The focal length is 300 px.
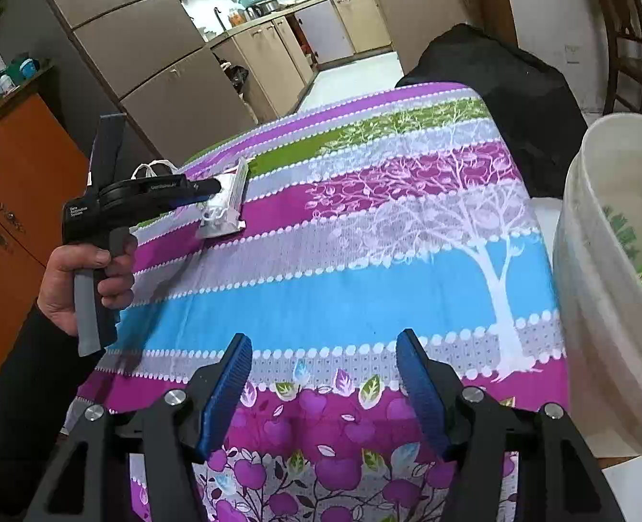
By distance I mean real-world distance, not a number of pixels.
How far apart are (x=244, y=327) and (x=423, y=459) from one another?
16.2cm

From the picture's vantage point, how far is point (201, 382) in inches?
3.25

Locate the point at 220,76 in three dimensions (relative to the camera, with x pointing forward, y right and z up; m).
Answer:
(1.092, -0.462, 0.844)

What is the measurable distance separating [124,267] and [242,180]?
18.1 centimetres

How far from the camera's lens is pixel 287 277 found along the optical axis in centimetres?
23.7

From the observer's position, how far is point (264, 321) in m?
0.219

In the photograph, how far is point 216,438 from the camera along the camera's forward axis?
0.223 feet

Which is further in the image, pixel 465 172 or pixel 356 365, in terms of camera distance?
pixel 465 172

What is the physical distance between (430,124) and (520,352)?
267 millimetres

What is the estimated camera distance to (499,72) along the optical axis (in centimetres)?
75.7

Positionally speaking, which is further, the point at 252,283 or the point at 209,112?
the point at 209,112

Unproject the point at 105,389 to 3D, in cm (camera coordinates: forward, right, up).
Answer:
(24.9, -25.3, -14.9)

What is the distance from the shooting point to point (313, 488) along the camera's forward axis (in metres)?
0.130

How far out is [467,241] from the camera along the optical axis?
18.9cm

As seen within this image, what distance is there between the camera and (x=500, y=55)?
0.800 meters

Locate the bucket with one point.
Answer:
(610,286)

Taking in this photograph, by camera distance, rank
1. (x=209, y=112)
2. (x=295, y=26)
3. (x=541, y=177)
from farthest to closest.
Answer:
(x=295, y=26), (x=209, y=112), (x=541, y=177)

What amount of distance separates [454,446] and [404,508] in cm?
9.9
